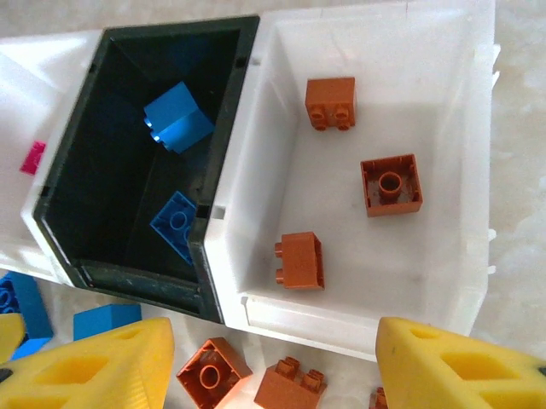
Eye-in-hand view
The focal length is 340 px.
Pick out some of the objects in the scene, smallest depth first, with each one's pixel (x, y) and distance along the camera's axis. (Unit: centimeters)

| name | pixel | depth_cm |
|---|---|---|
| orange toy brick | [283, 385] | 17.8 |
| orange toy brick | [300, 253] | 19.4 |
| white plastic bin | [422, 71] | 20.0 |
| orange toy brick | [216, 371] | 20.5 |
| orange toy brick | [391, 185] | 20.7 |
| orange toy brick | [329, 102] | 21.7 |
| blue toy brick | [101, 319] | 22.2 |
| blue toy brick | [173, 222] | 23.8 |
| black plastic bin | [107, 180] | 24.1 |
| blue toy brick | [175, 120] | 25.0 |
| pink toy brick | [31, 164] | 30.0 |
| white plastic bin | [42, 77] | 30.1 |

